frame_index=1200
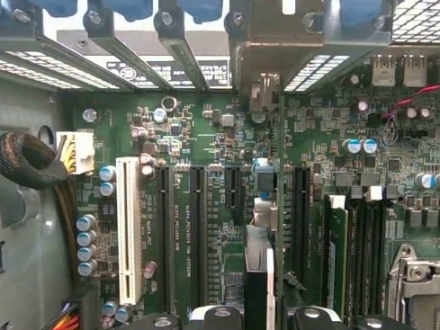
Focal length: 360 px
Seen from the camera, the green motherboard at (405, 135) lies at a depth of 20.5 centimetres.
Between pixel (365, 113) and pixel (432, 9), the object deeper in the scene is pixel (365, 113).
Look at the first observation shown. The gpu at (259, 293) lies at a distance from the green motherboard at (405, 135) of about 14.6 centimetres.
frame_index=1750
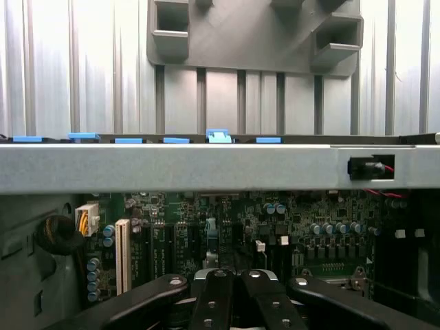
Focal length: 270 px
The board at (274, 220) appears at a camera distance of 25.4 centimetres.
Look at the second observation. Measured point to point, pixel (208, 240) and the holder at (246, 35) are 19.7 centimetres apart.
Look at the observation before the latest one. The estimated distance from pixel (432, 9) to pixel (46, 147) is 18.1 centimetres.
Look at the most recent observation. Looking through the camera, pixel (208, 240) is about 18.7 centimetres away.
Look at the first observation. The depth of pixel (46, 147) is 18.3 centimetres.
